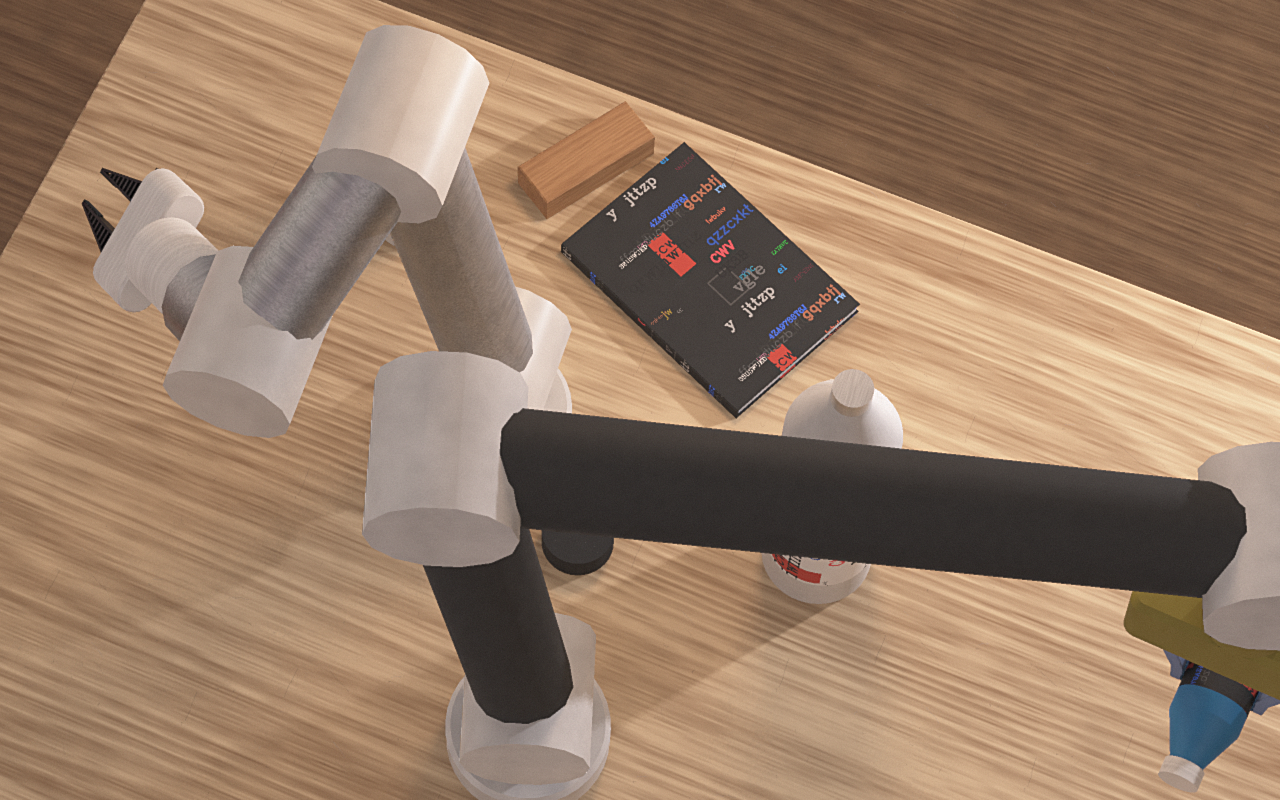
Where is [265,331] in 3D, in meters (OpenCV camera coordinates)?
(-0.255, -0.047, 2.168)

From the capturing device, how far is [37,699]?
8.074ft

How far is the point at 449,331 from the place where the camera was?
7.726ft

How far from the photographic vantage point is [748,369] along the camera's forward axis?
2.583 metres

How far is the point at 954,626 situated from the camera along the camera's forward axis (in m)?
2.511

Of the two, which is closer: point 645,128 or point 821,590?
point 821,590

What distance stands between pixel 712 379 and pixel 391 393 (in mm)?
654

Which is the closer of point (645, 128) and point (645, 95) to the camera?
point (645, 128)

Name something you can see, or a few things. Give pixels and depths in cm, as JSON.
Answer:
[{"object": "book", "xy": [710, 279], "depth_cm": 261.6}]

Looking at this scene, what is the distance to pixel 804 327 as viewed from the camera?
2600 mm

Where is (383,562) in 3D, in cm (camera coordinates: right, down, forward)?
(-20.3, 12.9, 251.8)

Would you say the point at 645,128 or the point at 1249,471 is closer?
the point at 1249,471

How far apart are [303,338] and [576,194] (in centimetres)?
50.9

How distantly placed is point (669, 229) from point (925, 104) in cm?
97.8

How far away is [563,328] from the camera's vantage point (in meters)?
2.471

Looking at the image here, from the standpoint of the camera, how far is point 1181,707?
7.435ft

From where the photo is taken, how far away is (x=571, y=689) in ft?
7.676

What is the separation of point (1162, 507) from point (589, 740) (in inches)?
21.66
